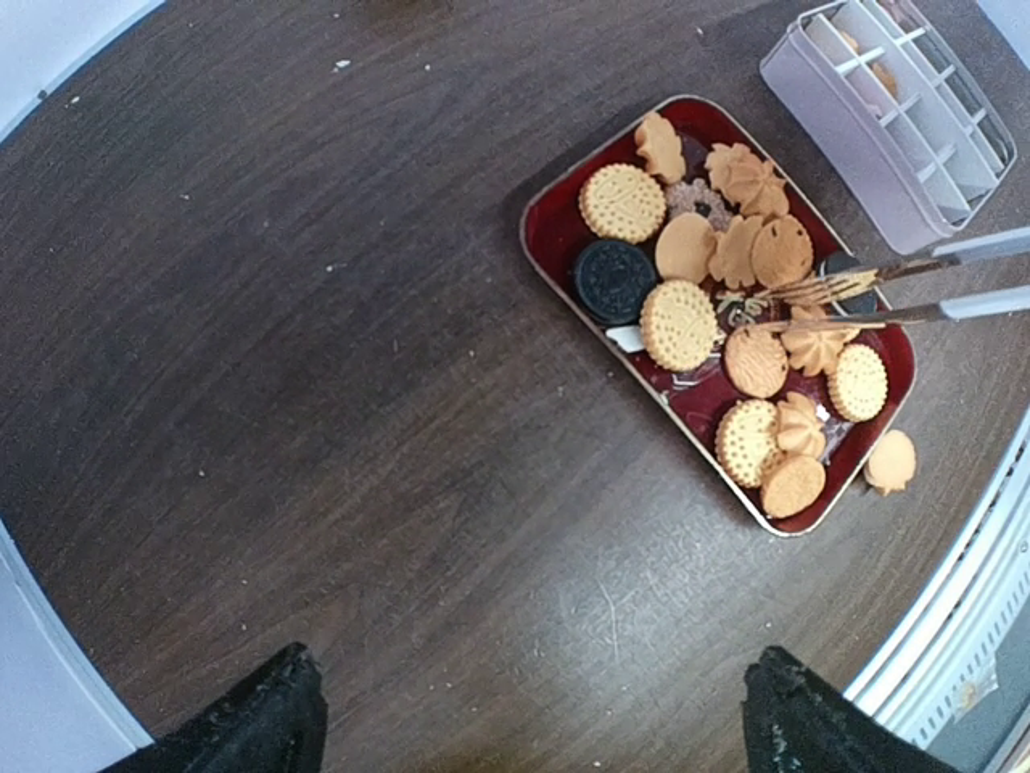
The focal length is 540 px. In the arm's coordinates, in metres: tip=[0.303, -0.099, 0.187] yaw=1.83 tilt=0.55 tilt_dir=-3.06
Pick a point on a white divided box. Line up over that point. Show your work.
White divided box: at (874, 84)
Going straight down, the gripper lands at: (495, 548)
Offset right in the image ≈ 0.252 m
Offset up in the image ≈ 0.297 m
Image right, in the arm's axes = (cos(yaw), sin(yaw)) = (cos(1.83), sin(1.83)) = (-0.256, 0.967)
Image up, in the arm's axes = (-sin(yaw), cos(yaw)) = (-0.967, -0.256)
Move = offset right × image right + offset up × image up = 0.252 × (-0.256, 0.967) + 0.297 × (-0.967, -0.256) = (-0.352, 0.168) m
Goal = tip + move = (0.303, -0.099) + (-0.352, 0.168) = (-0.049, 0.069) m
Length of the move = √((-0.352)² + 0.168²) = 0.390 m
Already lined up (within 0.02 m)? 0.390 ≥ 0.02, so no
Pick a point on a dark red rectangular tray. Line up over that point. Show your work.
Dark red rectangular tray: at (696, 401)
Going straight down, the gripper lands at: (495, 548)
Offset right in the image ≈ 0.109 m
Offset up in the image ≈ 0.078 m
Image right, in the arm's axes = (cos(yaw), sin(yaw)) = (cos(1.83), sin(1.83)) = (-0.256, 0.967)
Image up, in the arm's axes = (-sin(yaw), cos(yaw)) = (-0.967, -0.256)
Move = offset right × image right + offset up × image up = 0.109 × (-0.256, 0.967) + 0.078 × (-0.967, -0.256) = (-0.103, 0.085) m
Goal = tip + move = (0.303, -0.099) + (-0.103, 0.085) = (0.200, -0.014) m
Length of the move = √((-0.103)² + 0.085²) = 0.134 m
Already lined up (within 0.02 m)? 0.134 ≥ 0.02, so no
